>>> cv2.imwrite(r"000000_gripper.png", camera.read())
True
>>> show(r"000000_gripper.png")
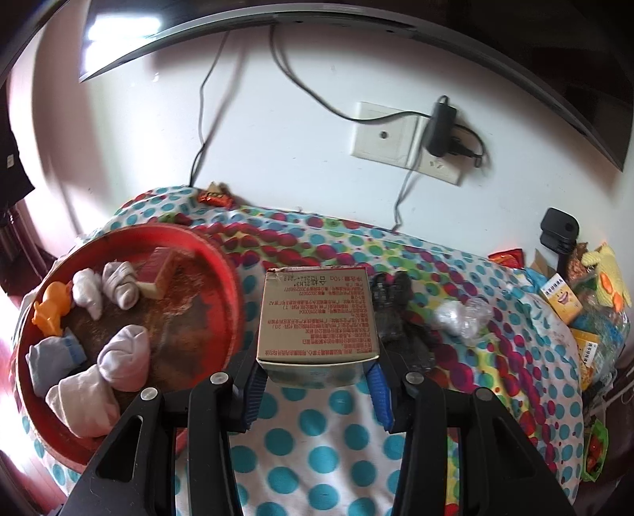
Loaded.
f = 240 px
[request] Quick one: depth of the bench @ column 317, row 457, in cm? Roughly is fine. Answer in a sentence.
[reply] From the lens, the bench @ column 317, row 457 is about 15 centimetres away.
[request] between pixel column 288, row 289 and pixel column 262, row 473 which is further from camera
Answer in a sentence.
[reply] Of pixel column 288, row 289 and pixel column 262, row 473, the one with the larger depth is pixel column 262, row 473.
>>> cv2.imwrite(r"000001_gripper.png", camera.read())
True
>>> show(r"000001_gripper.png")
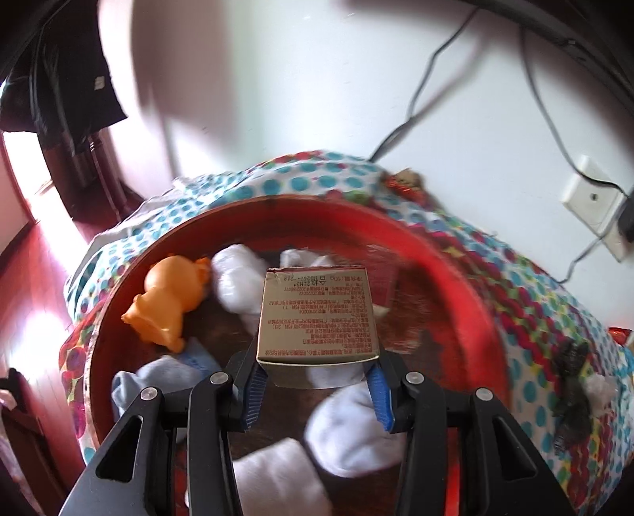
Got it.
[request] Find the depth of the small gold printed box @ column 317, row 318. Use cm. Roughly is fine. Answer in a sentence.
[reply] The estimated depth of the small gold printed box @ column 317, row 318 from the camera is 9 centimetres.
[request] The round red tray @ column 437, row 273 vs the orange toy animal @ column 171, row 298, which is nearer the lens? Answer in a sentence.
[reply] Of the orange toy animal @ column 171, row 298 and the round red tray @ column 437, row 273, the one nearer the lens is the orange toy animal.
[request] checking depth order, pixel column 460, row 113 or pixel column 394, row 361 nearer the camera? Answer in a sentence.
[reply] Out of pixel column 460, row 113 and pixel column 394, row 361, closest to the camera is pixel column 394, row 361.
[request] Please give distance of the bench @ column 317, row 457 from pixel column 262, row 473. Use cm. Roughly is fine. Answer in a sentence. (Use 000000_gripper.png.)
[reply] The vector from the bench @ column 317, row 457 to pixel column 262, row 473 has a length of 5 centimetres.
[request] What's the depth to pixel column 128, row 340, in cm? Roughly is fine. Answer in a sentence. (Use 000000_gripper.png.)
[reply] Along the camera's viewing axis, pixel column 128, row 340 is 16 centimetres out.
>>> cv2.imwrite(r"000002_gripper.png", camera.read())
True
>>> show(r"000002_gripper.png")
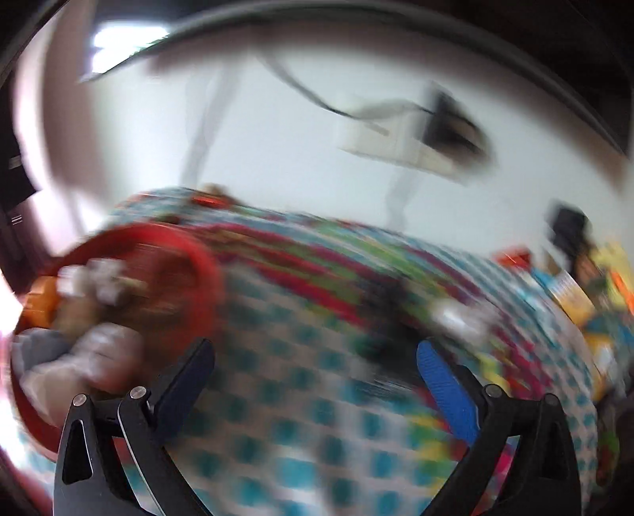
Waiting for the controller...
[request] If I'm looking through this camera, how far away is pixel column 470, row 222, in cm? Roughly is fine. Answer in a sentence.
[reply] The photo places pixel column 470, row 222 at a depth of 34 centimetres.
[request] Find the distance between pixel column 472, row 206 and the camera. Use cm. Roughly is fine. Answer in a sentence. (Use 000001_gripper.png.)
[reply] Pixel column 472, row 206 has a depth from the camera of 30 centimetres.
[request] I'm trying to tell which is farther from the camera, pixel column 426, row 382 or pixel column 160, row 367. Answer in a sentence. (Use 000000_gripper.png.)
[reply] Of pixel column 426, row 382 and pixel column 160, row 367, the one farther from the camera is pixel column 160, row 367.
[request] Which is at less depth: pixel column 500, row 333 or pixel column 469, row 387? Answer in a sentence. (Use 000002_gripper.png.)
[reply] Of pixel column 500, row 333 and pixel column 469, row 387, the one in front from the camera's view is pixel column 469, row 387.
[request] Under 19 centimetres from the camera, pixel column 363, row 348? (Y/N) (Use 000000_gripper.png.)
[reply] Y
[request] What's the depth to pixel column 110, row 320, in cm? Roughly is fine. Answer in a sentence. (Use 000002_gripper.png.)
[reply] Seen from the camera, pixel column 110, row 320 lies at a depth of 20 centimetres.
